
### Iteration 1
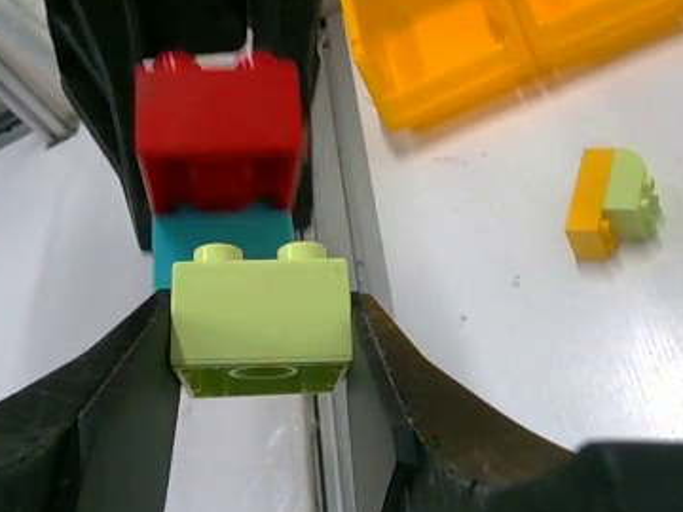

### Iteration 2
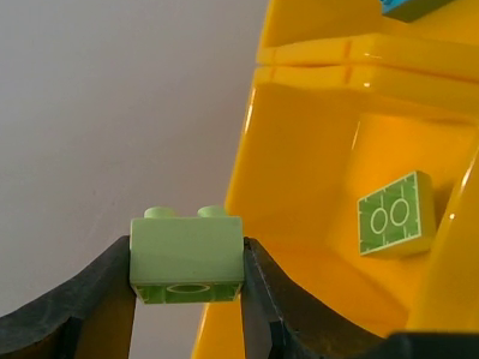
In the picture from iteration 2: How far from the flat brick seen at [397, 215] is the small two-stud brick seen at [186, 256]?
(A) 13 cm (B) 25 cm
(A)
